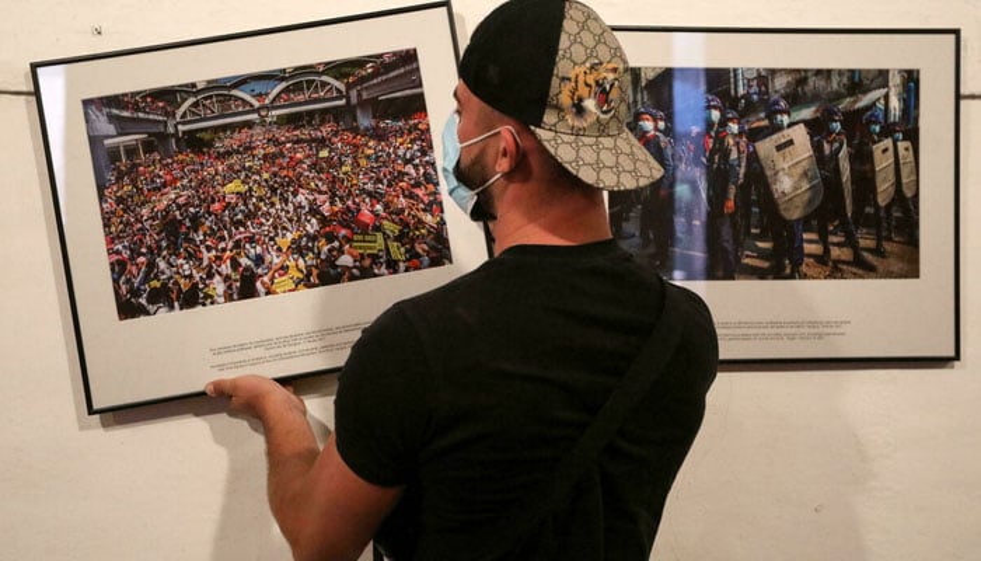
closest to cam between the framed photograph at (x=802, y=187) and the mask ear loop at (x=485, y=136)? Answer: The mask ear loop.
Estimate the real-world distance between the framed photograph at (x=802, y=187) and the t-shirt sleeve at (x=383, y=401). Roughly is fine. Answer: 3 feet.
Is the blue face mask at (x=453, y=163) nearer to the point the photo was taken from than the t-shirt sleeve at (x=383, y=401)? Reply YES or NO. Answer: NO.
